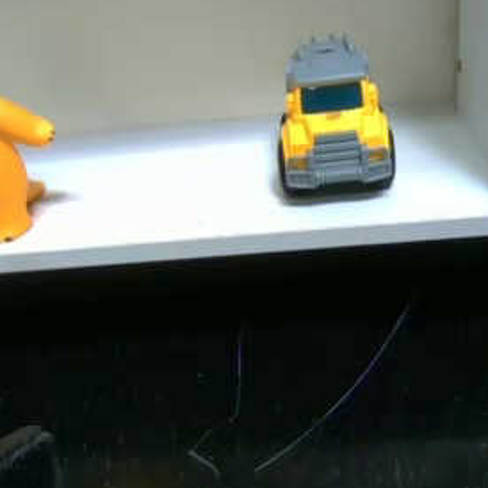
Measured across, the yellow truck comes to 5.3 centimeters.
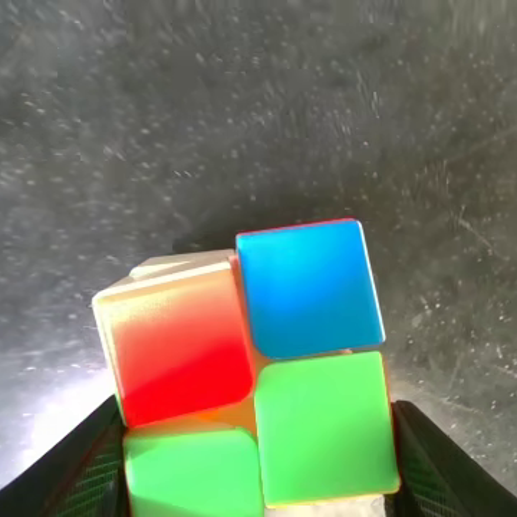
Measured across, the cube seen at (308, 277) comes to 2.5 centimeters.
